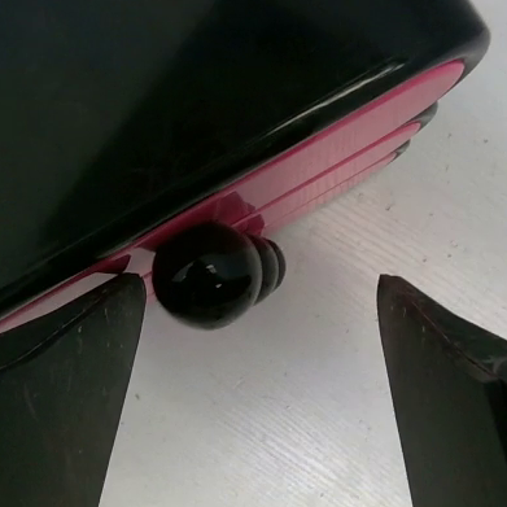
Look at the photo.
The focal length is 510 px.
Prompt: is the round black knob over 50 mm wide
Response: No

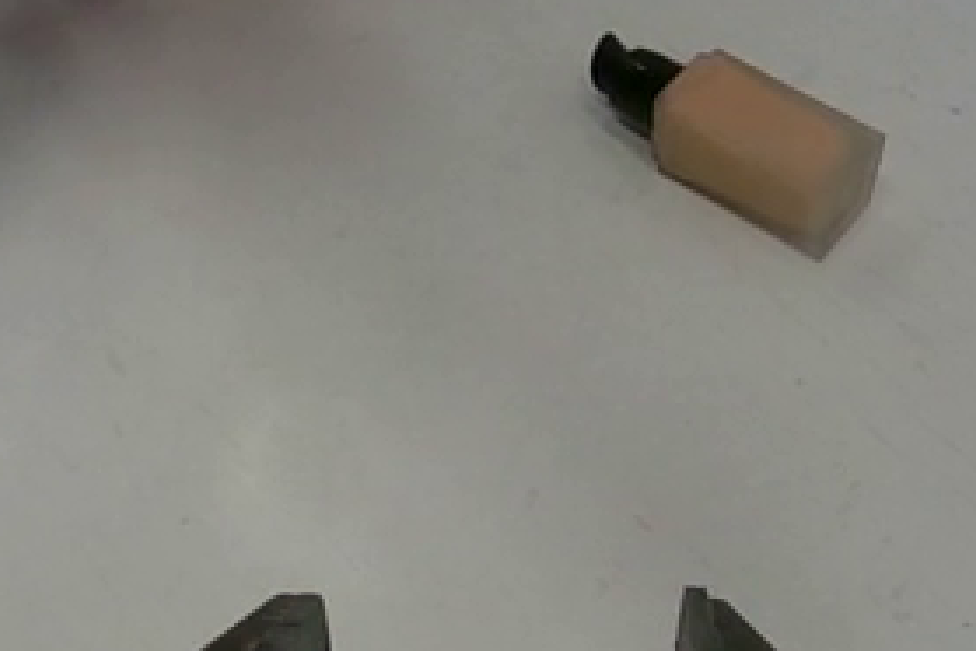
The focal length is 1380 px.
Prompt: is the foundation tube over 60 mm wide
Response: No

